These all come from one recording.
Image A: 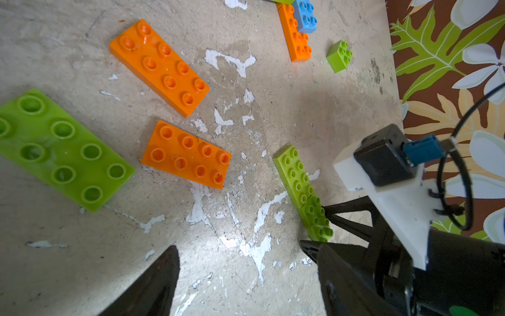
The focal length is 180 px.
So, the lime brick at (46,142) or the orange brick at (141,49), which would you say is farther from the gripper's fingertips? The orange brick
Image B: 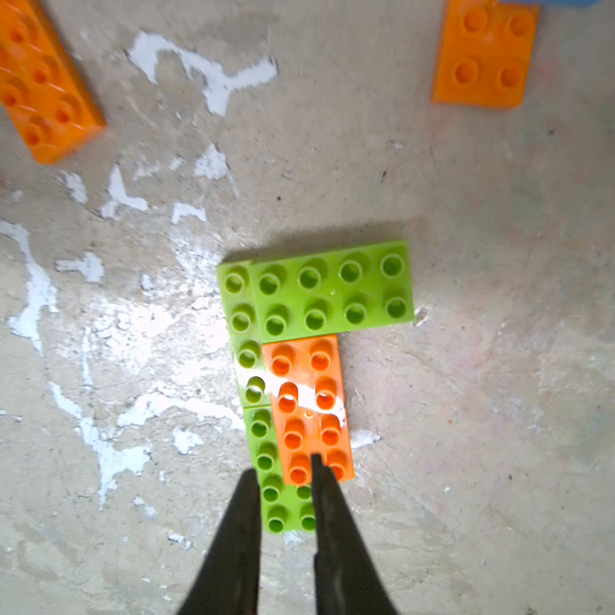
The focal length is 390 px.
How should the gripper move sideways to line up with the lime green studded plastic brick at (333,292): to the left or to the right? Right
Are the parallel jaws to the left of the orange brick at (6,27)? No
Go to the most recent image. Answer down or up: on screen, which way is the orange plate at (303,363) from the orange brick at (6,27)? Down
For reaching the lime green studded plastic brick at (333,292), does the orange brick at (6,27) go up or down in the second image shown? Down
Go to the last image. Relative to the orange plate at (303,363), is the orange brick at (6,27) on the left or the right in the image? Left
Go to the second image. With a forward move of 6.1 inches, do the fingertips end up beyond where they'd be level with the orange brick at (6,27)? Yes
